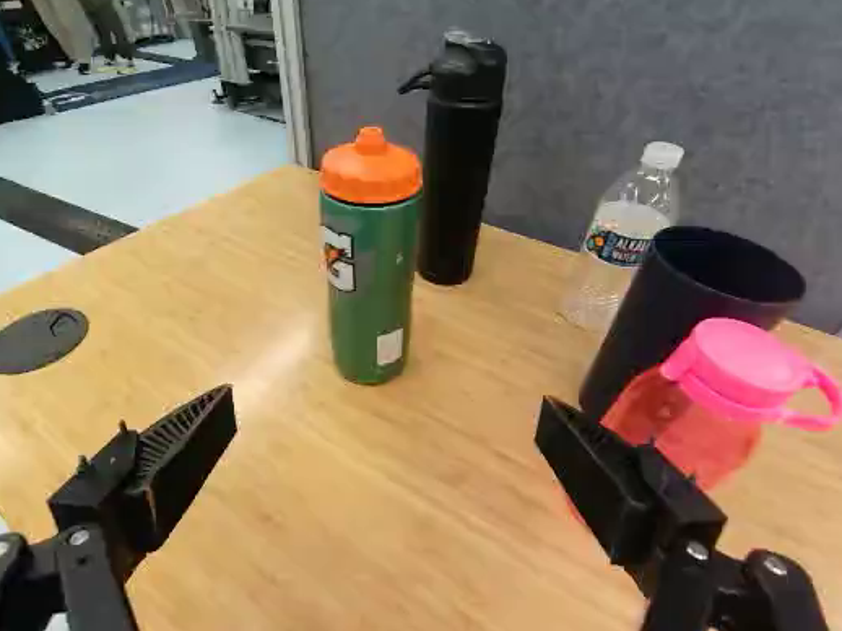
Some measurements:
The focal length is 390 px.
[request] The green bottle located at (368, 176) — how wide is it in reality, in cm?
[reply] 6.6 cm.
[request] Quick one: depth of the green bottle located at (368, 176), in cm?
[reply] 23.7 cm.
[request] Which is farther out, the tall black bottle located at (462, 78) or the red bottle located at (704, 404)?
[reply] The tall black bottle.
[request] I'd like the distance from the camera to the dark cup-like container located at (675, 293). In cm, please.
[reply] 23.8 cm.
